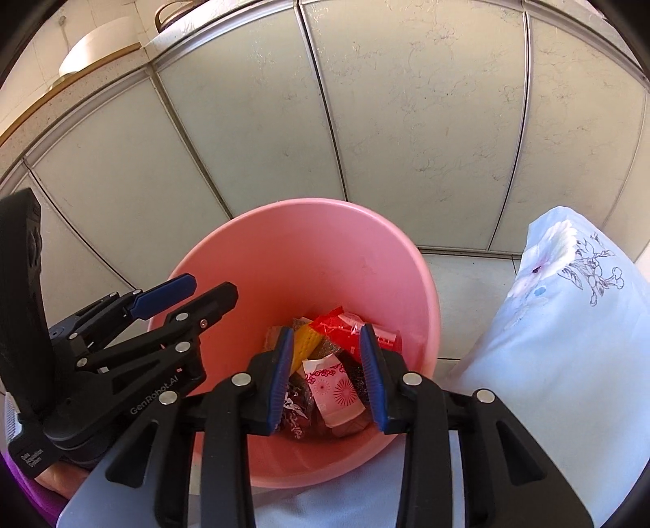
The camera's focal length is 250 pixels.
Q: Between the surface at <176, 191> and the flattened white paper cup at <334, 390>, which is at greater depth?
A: The surface at <176, 191>.
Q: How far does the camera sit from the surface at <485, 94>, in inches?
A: About 11.8 in.
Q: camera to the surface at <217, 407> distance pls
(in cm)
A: About 6.1 cm.
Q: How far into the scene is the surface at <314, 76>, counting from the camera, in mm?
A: About 362 mm.
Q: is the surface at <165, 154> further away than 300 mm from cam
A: Yes.
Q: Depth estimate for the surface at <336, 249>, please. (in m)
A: About 0.246 m.
